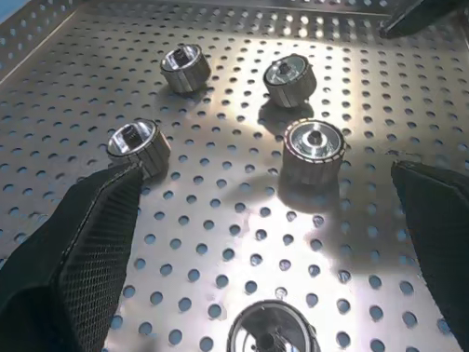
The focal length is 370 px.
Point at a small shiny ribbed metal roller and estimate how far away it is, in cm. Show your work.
Position in the image: (289, 79)
Edges: (268, 90), (313, 72)
Size in the image = sqrt((313 - 268)^2 + (90 - 72)^2) = 48 px
True size ≈ 3.4 cm
Distance = focal length * true size / size in the image = 370 * 3.4 / 48 = 26.2 cm
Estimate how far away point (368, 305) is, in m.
0.171
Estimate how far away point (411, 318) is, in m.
0.168
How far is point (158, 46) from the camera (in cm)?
33.7
